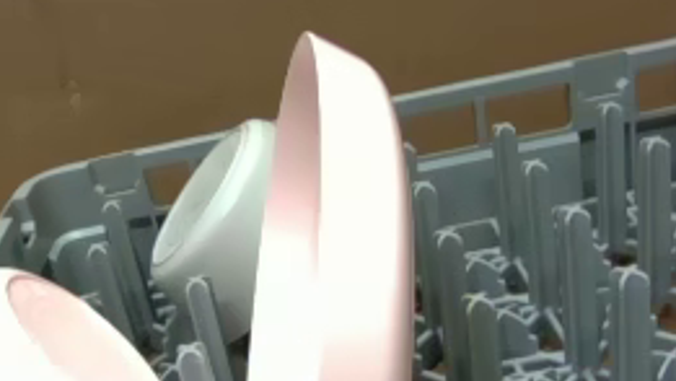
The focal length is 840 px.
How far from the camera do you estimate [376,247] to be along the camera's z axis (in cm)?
18.9

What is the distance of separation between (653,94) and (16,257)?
1.190 ft

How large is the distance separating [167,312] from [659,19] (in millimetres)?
372

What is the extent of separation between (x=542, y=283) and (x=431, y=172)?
0.320ft

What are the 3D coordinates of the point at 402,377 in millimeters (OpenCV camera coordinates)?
(14, 42, 189)

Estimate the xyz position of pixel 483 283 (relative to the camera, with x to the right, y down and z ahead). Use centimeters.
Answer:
(7.4, 4.9, 45.6)

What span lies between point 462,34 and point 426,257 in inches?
7.42

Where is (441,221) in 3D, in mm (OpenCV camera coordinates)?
(58, 19, 509)

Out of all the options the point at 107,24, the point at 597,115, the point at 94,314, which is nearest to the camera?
the point at 94,314

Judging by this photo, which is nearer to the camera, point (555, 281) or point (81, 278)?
point (555, 281)

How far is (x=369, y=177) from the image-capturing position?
19.7 centimetres

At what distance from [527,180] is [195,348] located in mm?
227

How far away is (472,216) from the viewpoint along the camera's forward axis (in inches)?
19.99

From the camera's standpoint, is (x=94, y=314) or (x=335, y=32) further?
(x=335, y=32)

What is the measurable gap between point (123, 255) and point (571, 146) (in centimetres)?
26.4

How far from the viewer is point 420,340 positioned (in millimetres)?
415

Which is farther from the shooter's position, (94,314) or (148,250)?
(148,250)

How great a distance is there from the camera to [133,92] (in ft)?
1.94

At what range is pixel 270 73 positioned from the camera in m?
0.59

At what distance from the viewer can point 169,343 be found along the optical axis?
1.436 feet

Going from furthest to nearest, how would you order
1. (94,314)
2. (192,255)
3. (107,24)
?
(107,24)
(192,255)
(94,314)

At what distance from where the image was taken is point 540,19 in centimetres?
59.0

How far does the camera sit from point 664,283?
43.1 centimetres
